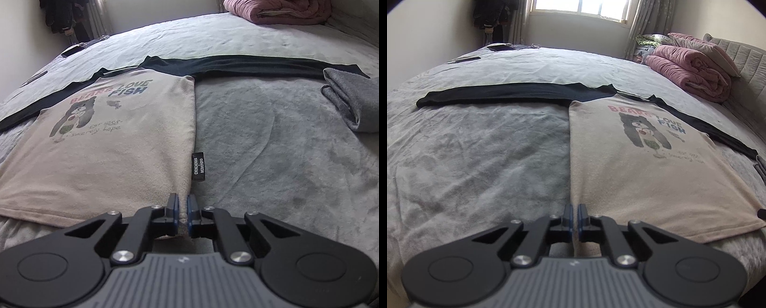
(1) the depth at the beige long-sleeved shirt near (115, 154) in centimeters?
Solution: 24.4 cm from the camera.
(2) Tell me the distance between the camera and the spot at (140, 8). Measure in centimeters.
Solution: 202.0 cm, roughly.
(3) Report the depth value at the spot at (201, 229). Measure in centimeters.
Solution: That's 9.7 cm.
